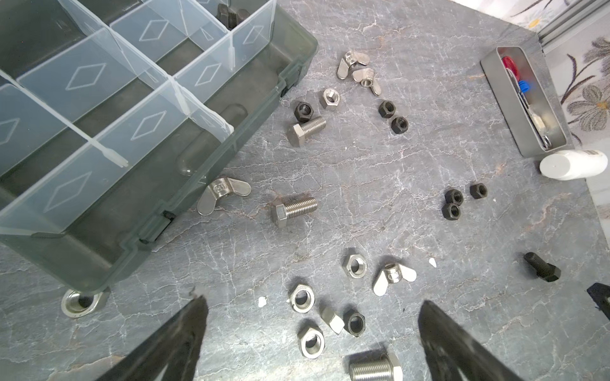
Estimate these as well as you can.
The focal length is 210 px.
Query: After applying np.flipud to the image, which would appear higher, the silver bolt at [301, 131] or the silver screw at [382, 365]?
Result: the silver screw
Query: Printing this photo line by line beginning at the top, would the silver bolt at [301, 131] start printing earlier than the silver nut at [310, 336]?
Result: yes
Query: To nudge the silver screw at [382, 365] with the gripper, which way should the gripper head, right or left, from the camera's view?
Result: right
